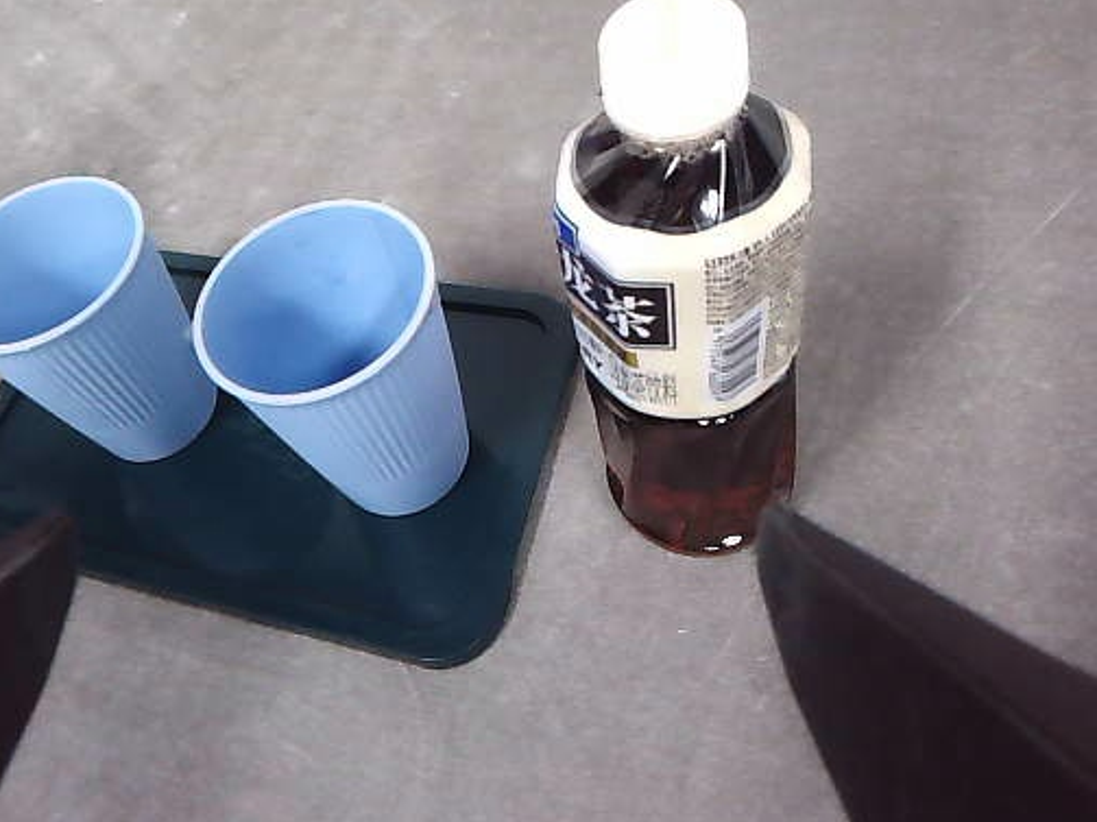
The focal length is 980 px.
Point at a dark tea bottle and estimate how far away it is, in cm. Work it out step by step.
Pixel: (683, 188)
Endpoints: (563, 270), (801, 270)
Size in pixels = 801 - 563 = 238 px
Physical size: about 5.7 cm
Depth = focal length * physical size / size in pixels = 980 * 5.7 / 238 = 23.5 cm
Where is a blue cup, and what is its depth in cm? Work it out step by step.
Pixel: (53, 286)
Endpoints: (33, 400), (145, 236)
Size in pixels = sqrt((145 - 33)^2 + (400 - 236)^2) = 199 px
Physical size: about 7.7 cm
Depth = focal length * physical size / size in pixels = 980 * 7.7 / 199 = 37.9 cm
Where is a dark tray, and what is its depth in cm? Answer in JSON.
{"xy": [232, 526], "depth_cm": 39.9}
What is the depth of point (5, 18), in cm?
68.0
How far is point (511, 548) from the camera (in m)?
0.363
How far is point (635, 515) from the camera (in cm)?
34.8
